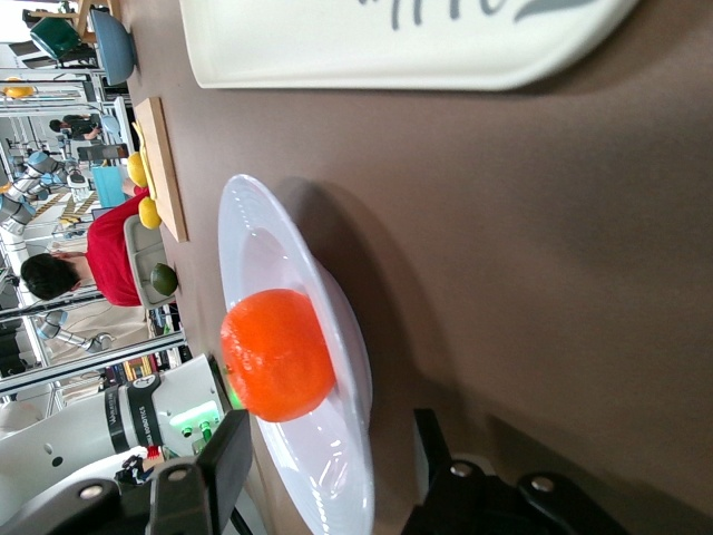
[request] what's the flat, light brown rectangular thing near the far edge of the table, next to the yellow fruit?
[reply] It's a wooden cutting board.
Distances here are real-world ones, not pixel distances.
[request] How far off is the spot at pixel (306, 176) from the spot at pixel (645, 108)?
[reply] 7.0 in
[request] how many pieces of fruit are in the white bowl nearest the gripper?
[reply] There is one piece of fruit in the bowl.
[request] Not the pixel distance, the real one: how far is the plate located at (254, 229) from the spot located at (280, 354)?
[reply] 3.2 in
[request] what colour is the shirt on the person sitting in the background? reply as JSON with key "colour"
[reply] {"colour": "red"}
